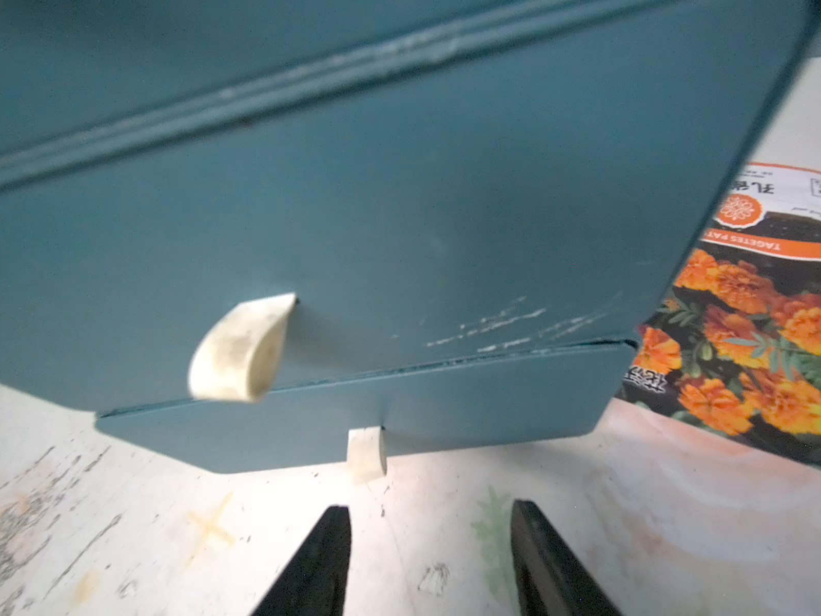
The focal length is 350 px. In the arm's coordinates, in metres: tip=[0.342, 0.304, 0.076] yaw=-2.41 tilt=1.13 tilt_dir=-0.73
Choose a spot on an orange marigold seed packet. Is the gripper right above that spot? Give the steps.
Orange marigold seed packet: at (776, 347)
Spot straight below the gripper: (455, 546)
Error right in the picture ≈ 0.152 m
Error up in the picture ≈ 0.071 m
Picture right, in the arm's axes = (cos(yaw), sin(yaw)) = (cos(-2.41), sin(-2.41)) = (-0.744, -0.668)
Picture up, in the arm's axes = (-sin(yaw), cos(yaw)) = (0.668, -0.744)
Move = error right × picture right + error up × picture up = 0.152 × (-0.744, -0.668) + 0.071 × (0.668, -0.744) = (-0.066, -0.154) m
New position = tip + move = (0.342, 0.304) + (-0.066, -0.154) = (0.276, 0.150) m
Distance to move = √((-0.066)² + (-0.154)²) = 0.168 m
Lined up (within 0.02 m)? 0.168 ≥ 0.02, so no
